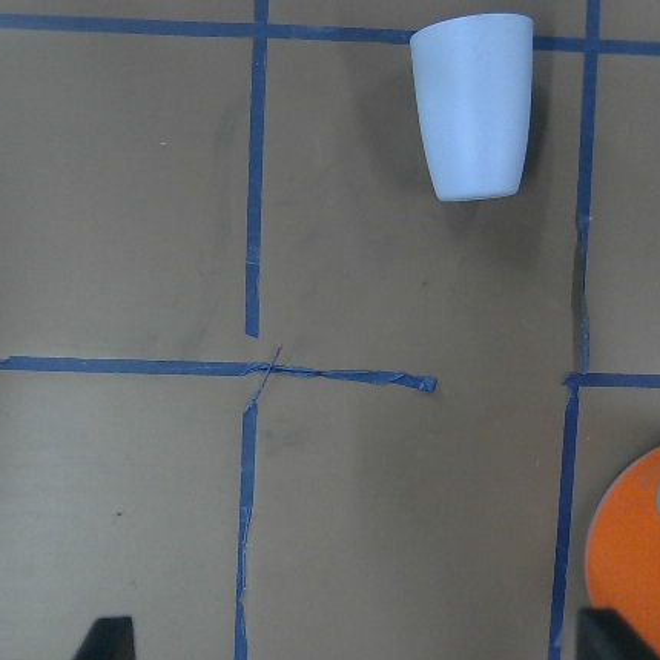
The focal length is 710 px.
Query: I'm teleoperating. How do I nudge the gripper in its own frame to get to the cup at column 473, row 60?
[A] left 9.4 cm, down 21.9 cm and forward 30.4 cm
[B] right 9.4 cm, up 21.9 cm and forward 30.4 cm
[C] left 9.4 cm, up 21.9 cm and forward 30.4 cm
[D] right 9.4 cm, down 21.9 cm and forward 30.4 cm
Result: B
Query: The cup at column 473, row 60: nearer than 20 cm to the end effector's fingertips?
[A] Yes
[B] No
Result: B
